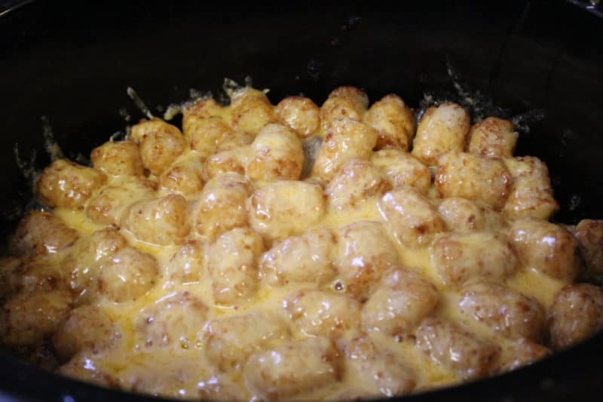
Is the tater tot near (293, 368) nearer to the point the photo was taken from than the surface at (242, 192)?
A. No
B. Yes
B
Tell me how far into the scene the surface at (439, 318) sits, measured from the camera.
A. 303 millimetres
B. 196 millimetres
A
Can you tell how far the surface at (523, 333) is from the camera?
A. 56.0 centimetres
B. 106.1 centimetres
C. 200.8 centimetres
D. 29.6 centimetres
D
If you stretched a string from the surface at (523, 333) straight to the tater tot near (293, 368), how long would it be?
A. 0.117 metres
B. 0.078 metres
B
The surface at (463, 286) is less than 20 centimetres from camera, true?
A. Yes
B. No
B
